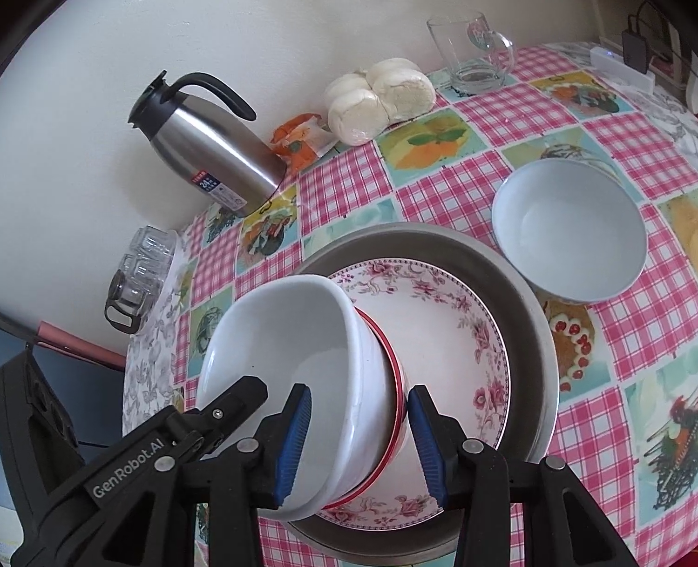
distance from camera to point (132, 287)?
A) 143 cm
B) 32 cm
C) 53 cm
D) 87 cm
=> C) 53 cm
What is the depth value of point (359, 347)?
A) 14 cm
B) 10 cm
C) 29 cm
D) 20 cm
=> B) 10 cm
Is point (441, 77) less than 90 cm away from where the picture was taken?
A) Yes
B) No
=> A) Yes
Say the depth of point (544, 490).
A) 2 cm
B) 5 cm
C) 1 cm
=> B) 5 cm
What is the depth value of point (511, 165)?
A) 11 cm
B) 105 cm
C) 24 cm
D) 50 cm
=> C) 24 cm
